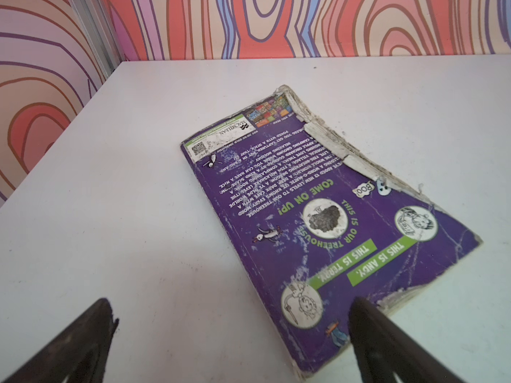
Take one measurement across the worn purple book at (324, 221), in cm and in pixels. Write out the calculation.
Physical span ≈ 18.9 cm
Edges: (239, 111), (392, 309)
Apparent span = √((392 − 239)² + (309 − 111)²) = 250 px
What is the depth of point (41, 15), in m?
0.317
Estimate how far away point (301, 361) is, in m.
0.127
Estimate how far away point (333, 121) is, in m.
0.270
